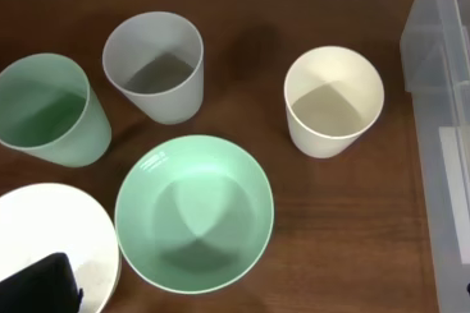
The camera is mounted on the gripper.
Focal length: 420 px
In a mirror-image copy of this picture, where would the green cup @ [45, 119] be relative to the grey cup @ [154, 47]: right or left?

Right

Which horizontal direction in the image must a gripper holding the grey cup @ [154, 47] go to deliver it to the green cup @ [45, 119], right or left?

Left

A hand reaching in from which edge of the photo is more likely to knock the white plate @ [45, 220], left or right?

Left

